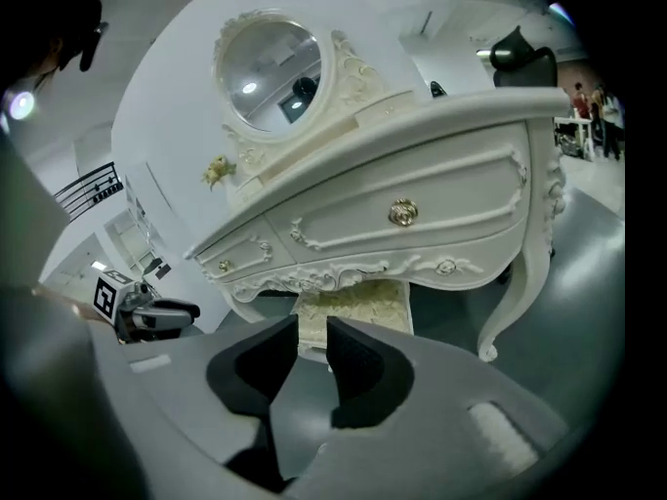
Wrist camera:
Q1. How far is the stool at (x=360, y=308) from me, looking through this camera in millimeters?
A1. 343 millimetres

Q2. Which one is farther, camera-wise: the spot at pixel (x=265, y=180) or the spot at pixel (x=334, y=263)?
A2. The spot at pixel (x=265, y=180)

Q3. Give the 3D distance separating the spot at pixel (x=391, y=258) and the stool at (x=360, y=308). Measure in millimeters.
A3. 200 millimetres

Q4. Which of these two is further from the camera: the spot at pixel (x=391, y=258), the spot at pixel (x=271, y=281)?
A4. The spot at pixel (x=271, y=281)

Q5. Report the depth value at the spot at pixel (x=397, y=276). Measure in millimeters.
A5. 209 millimetres

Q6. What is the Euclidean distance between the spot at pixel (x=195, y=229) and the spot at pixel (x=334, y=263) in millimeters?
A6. 1469 millimetres

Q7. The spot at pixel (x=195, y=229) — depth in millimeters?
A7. 1164 millimetres

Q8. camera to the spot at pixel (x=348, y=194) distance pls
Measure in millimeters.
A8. 167 millimetres

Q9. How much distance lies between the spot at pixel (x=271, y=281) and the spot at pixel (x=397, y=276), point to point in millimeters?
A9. 277 millimetres

